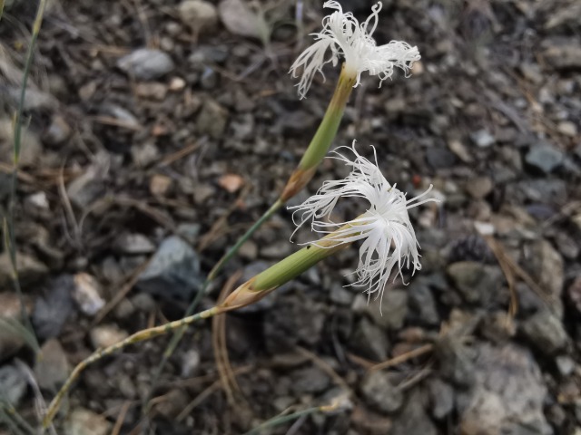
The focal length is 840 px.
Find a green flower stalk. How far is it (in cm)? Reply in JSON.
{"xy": [367, 228], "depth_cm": 17.5}
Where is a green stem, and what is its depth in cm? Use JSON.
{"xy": [288, 191], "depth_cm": 20.3}
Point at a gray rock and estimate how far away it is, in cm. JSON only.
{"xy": [548, 273], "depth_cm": 30.2}
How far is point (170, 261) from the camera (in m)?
0.272
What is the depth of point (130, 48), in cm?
33.9
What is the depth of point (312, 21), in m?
0.365
